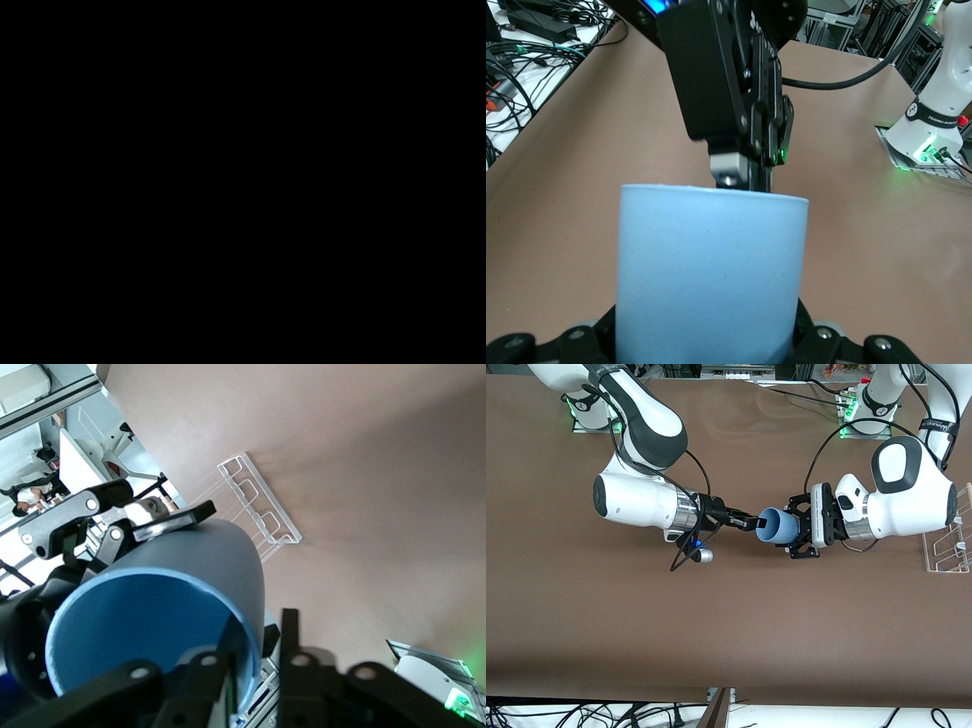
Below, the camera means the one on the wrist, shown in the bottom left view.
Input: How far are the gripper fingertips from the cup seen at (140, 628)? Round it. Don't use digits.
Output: Eight centimetres
